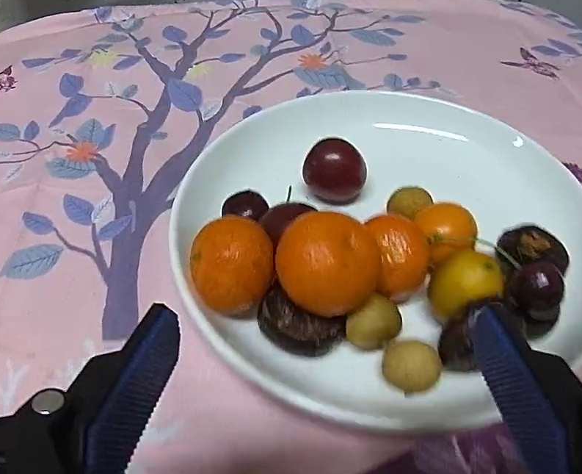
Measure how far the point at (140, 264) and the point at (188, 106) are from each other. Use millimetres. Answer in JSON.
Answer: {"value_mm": 168}
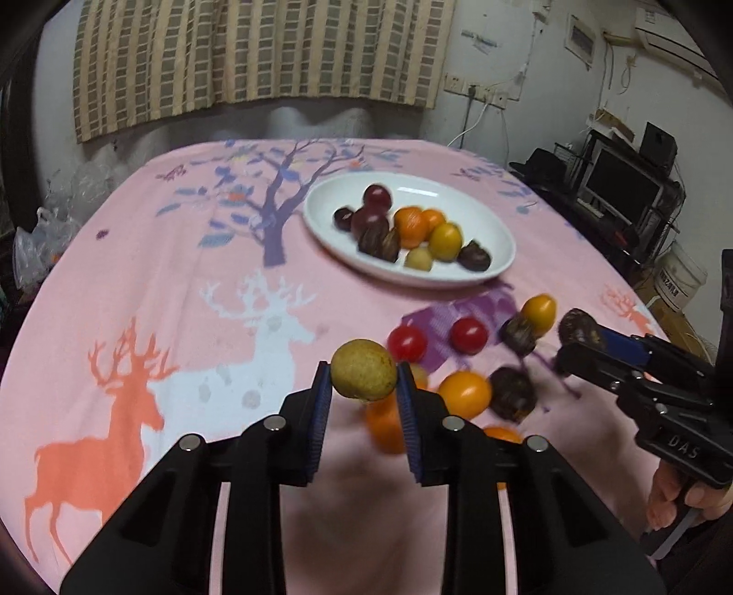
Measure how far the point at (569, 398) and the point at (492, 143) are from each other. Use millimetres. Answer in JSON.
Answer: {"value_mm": 1285}
